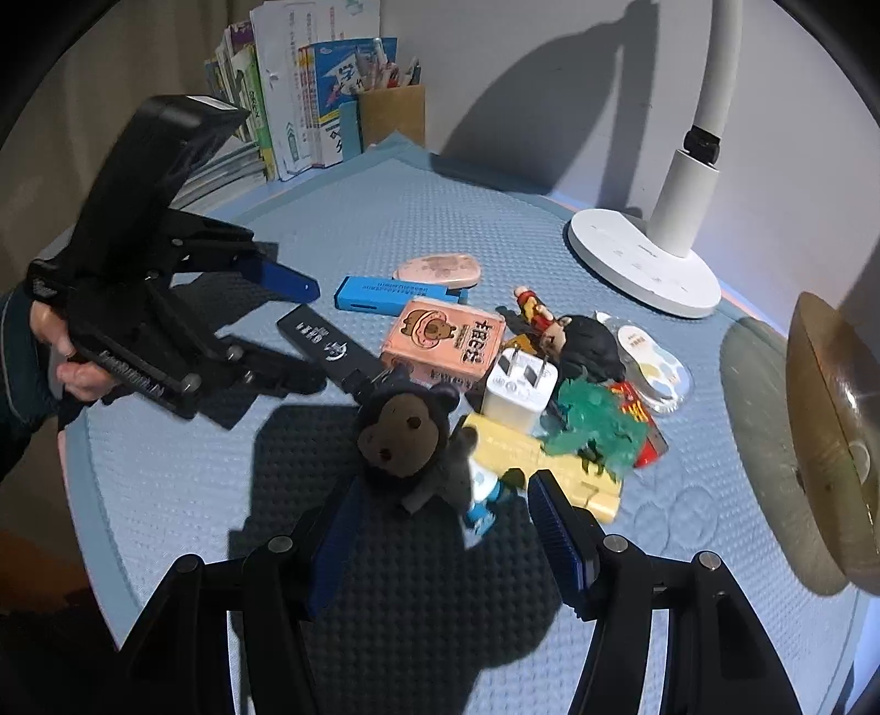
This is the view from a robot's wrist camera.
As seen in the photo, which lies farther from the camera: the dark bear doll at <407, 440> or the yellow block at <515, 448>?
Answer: the yellow block
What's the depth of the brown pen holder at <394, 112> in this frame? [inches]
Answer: 13.3 in
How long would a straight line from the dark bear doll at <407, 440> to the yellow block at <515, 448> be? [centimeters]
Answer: 4.9 cm
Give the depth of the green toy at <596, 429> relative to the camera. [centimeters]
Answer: 13.1 cm
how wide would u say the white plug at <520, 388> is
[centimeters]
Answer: 2.7 cm
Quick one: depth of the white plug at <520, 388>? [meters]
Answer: 0.138 m
